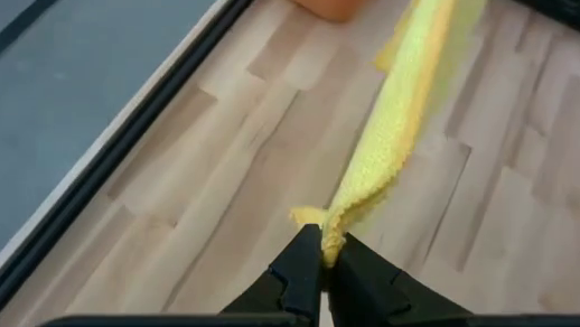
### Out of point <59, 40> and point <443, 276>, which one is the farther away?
point <59, 40>

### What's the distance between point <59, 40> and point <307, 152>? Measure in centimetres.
145.9

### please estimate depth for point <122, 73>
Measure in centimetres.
142.3

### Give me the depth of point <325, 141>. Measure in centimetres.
45.5

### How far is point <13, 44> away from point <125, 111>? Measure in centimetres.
139.5

